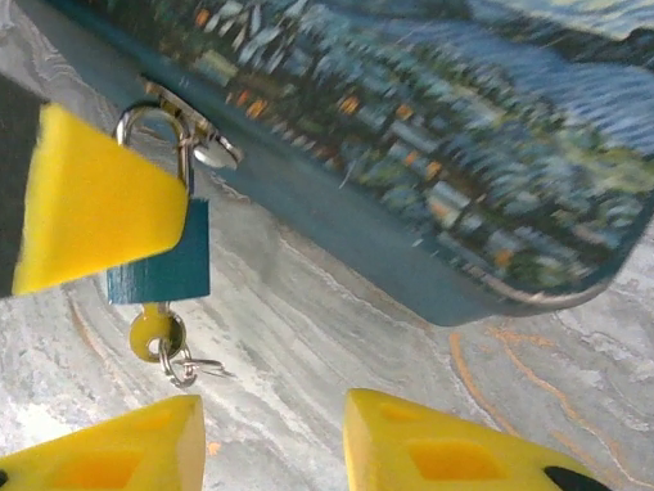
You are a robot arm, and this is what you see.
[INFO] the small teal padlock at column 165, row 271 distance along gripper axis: 0.032 m
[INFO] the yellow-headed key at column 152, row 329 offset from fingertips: 0.026 m to the left, 0.006 m up and 0.019 m forward
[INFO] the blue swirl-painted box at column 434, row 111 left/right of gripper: Right
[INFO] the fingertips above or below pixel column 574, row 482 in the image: Above
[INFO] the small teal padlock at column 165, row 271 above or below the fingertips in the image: Above
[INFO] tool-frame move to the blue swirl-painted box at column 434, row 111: 0.030 m to the right, 0.051 m up and 0.027 m forward
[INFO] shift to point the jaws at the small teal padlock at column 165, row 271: 0.025 m to the left and 0.012 m up
